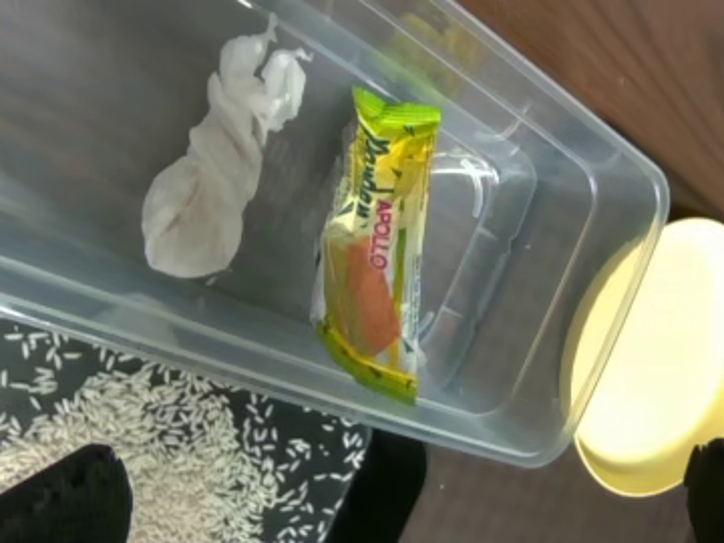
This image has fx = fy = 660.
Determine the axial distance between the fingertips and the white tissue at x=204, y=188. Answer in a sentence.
For the fingertips to be even with the white tissue at x=204, y=188, the arm must advance 16.1 cm.
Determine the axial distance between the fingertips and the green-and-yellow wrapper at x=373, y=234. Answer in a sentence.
For the fingertips to be even with the green-and-yellow wrapper at x=373, y=234, the arm must advance 16.6 cm.
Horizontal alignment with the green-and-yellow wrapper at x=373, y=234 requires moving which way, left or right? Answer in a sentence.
In this image, the green-and-yellow wrapper at x=373, y=234 sits on the gripper's left.
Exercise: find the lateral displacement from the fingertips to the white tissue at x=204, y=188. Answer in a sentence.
Centering the tool tip on the white tissue at x=204, y=188 calls for a sideways translation of 7.5 cm to the left.
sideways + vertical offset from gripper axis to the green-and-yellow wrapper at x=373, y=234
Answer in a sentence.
Move the gripper 1.2 cm to the left and 3.8 cm down.
